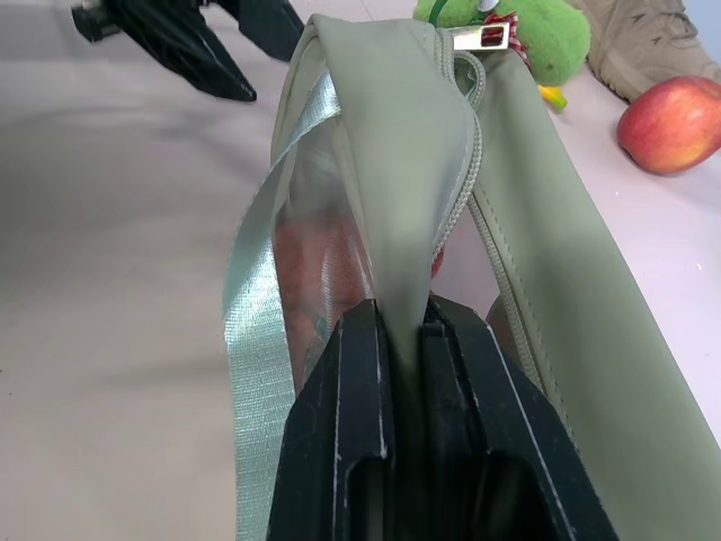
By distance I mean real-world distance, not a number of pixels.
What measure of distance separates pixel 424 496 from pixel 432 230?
1.88 inches

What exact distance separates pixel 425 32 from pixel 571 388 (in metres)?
0.10

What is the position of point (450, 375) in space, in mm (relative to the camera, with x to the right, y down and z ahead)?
(14, 16, 67)

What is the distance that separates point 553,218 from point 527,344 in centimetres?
3.7

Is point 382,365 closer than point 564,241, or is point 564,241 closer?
point 382,365

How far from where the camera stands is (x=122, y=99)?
12.11 inches

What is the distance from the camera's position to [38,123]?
27.9cm

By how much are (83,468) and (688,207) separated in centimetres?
51.0

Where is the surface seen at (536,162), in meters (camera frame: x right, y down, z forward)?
(0.055, -0.032, 0.132)

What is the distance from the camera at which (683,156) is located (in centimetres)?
39.1

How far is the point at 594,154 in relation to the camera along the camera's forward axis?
0.42m

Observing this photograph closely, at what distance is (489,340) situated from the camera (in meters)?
0.07

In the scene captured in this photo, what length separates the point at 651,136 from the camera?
1.304ft

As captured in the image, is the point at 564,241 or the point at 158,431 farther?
the point at 158,431

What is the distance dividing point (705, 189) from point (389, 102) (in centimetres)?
48.0

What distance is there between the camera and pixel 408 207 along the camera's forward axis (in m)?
0.09

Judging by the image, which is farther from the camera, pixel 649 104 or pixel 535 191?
pixel 649 104

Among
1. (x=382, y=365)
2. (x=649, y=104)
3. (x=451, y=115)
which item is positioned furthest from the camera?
(x=649, y=104)

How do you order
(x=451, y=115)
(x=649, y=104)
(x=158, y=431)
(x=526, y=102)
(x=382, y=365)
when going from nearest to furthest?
1. (x=382, y=365)
2. (x=451, y=115)
3. (x=526, y=102)
4. (x=158, y=431)
5. (x=649, y=104)

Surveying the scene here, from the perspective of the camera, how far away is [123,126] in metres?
0.29

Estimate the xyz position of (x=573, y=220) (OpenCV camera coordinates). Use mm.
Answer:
(59, -13, 118)

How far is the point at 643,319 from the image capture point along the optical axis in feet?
0.34

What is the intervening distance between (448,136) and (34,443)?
0.21m
